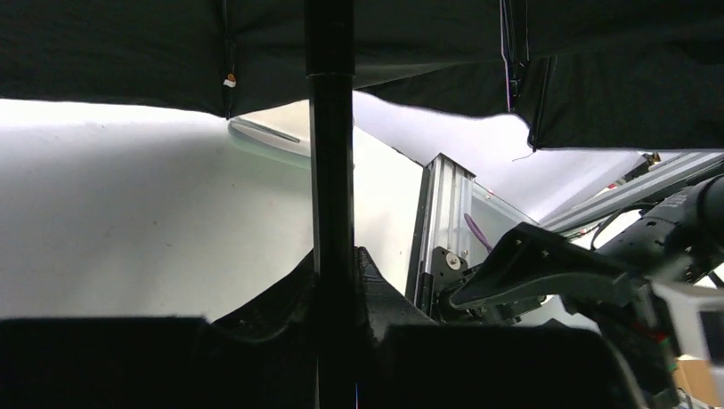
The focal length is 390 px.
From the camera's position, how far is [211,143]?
505 millimetres

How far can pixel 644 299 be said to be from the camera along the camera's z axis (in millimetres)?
235

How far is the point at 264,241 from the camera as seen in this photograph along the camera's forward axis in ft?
1.579

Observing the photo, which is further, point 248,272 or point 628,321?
point 248,272

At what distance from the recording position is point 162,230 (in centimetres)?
42.2

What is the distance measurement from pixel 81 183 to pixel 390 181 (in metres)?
0.428

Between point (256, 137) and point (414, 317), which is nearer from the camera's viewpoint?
point (414, 317)

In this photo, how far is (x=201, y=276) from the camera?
0.422 meters

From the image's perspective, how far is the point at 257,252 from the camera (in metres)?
0.470

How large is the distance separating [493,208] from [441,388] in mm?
795

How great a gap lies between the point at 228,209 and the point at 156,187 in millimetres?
84

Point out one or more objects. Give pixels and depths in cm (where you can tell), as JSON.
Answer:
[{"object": "shaft", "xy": [330, 167]}, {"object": "pale oval case", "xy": [265, 132], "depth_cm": 51.5}]

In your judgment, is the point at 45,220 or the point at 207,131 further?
the point at 207,131

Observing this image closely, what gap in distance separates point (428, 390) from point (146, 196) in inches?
18.55

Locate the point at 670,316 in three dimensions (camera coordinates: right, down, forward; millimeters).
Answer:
(183, 67, 229)

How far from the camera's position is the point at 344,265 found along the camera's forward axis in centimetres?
10.2

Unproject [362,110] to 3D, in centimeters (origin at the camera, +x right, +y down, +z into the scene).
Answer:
(-0.1, -17.0, 70.1)

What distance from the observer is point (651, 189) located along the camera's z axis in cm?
61.0
